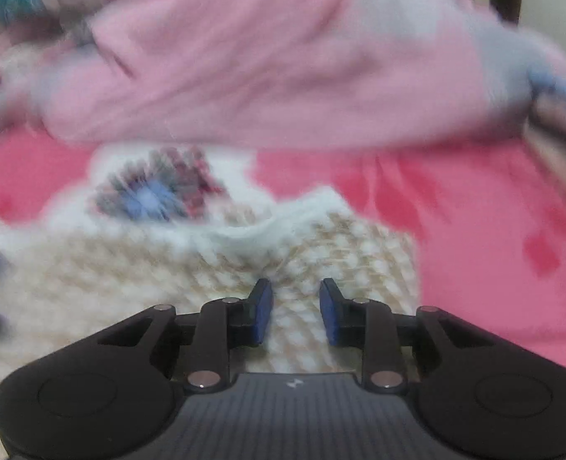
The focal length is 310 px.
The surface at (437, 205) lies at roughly 22.9 cm from the camera.
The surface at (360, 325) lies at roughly 8.8 cm from the camera.
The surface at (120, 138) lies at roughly 31.3 cm from the camera.
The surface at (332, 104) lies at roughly 27.7 cm from the camera.
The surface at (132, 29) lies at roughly 33.8 cm from the camera.
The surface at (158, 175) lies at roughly 27.6 cm from the camera.
